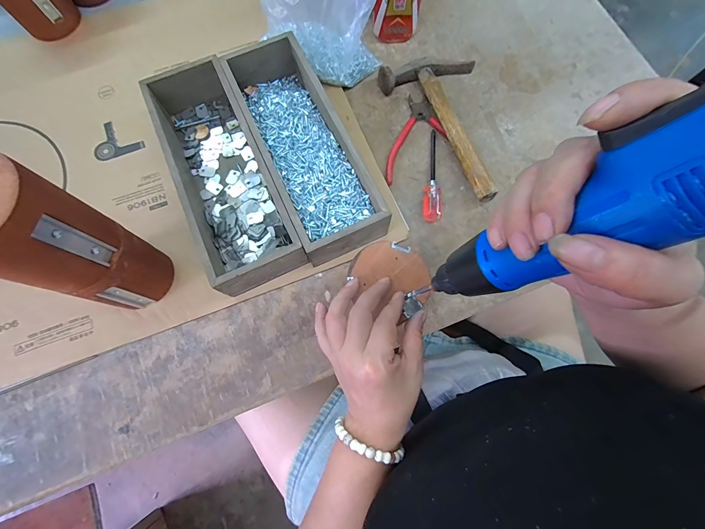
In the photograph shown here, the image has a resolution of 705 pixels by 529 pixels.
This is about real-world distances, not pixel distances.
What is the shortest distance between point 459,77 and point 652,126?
0.442 m

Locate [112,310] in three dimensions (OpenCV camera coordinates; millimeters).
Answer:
(-280, 54, 379)

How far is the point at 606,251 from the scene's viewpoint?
0.410 feet

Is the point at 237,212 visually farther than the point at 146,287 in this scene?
Yes

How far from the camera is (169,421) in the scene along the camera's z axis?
0.361 m

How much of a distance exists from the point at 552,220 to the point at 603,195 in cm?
1.9

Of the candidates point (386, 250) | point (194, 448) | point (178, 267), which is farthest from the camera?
point (194, 448)

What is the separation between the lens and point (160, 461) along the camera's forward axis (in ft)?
3.097

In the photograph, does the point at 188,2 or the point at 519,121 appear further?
the point at 188,2

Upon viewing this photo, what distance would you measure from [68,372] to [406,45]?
0.632 meters

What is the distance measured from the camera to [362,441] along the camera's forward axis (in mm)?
261

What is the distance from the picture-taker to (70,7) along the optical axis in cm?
48.0

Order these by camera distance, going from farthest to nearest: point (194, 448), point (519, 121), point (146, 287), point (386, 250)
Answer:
point (194, 448) → point (519, 121) → point (146, 287) → point (386, 250)

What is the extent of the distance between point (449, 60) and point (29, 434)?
714 millimetres

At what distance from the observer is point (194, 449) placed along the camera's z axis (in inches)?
37.75

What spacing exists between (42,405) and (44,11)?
1.744 ft

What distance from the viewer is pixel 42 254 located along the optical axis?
235 mm

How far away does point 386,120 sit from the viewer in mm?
465

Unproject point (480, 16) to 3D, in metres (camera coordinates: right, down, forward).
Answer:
(0.201, -0.389, 0.510)

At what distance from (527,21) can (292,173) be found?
449 mm

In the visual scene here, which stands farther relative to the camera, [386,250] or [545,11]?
[545,11]

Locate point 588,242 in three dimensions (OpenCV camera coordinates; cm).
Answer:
(9.2, -0.8, 12.7)

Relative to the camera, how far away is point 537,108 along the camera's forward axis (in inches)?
18.49
